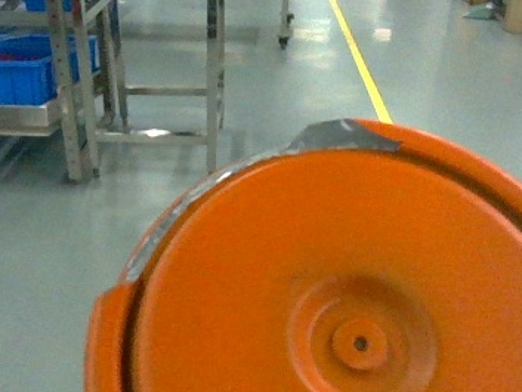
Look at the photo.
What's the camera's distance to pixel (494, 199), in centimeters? 7.2 centimeters
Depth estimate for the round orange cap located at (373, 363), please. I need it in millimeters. 75 millimeters
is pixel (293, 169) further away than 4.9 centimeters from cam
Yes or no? Yes
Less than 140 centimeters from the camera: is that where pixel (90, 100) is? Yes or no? No
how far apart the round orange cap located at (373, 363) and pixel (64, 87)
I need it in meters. 2.194 meters
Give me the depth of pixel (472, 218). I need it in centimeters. 7.2 centimeters
